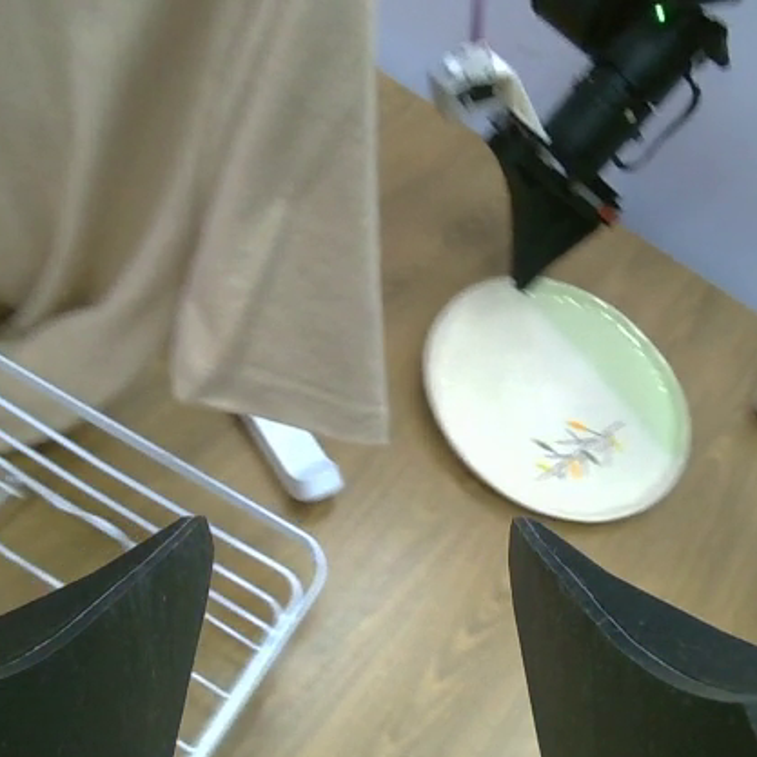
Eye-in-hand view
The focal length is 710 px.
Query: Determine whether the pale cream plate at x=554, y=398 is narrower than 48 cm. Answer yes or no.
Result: yes
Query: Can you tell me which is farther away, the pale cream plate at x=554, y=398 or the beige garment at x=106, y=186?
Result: Probably the pale cream plate.
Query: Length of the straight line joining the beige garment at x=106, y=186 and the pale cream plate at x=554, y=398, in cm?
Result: Just about 36.6 cm.
